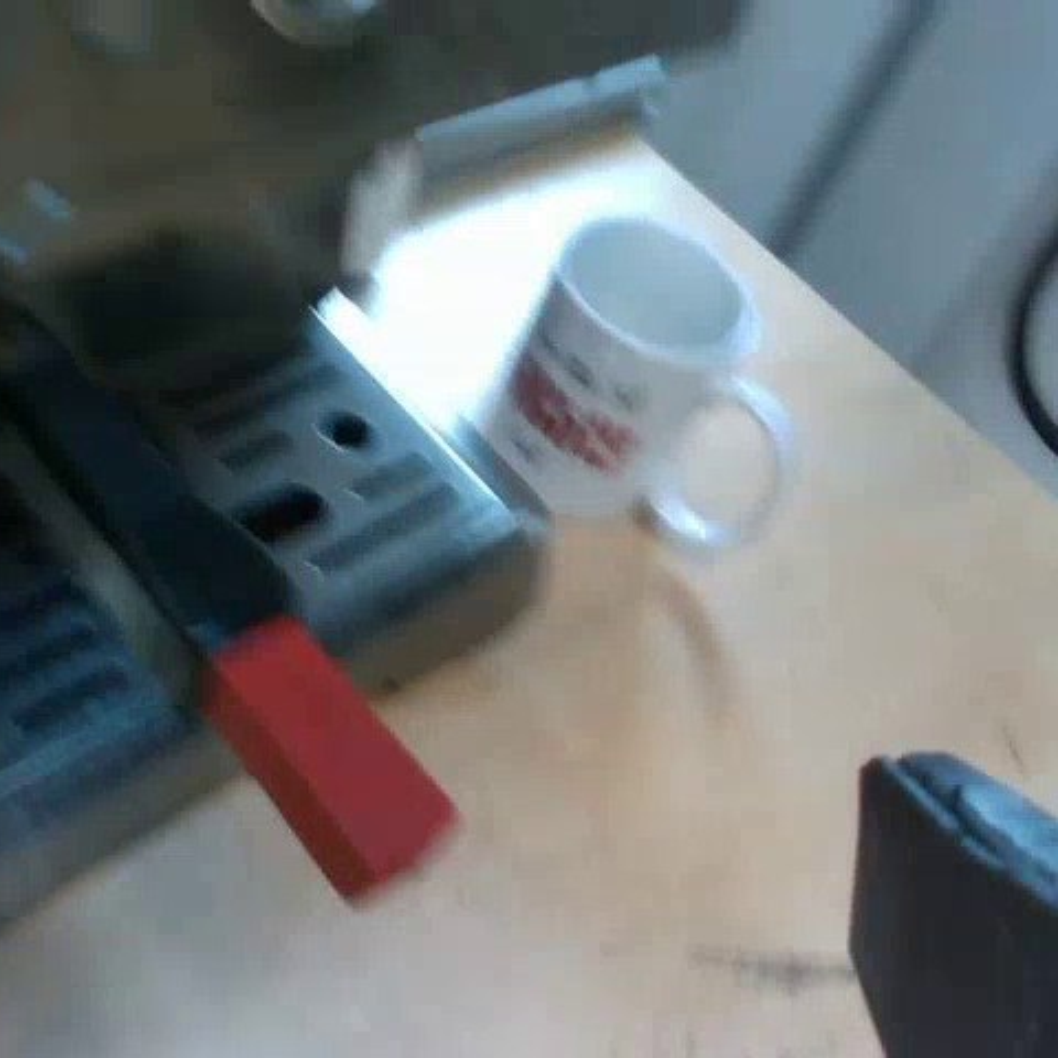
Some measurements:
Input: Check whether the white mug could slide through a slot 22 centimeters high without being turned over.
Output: Yes
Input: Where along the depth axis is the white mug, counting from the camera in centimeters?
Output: 47.0
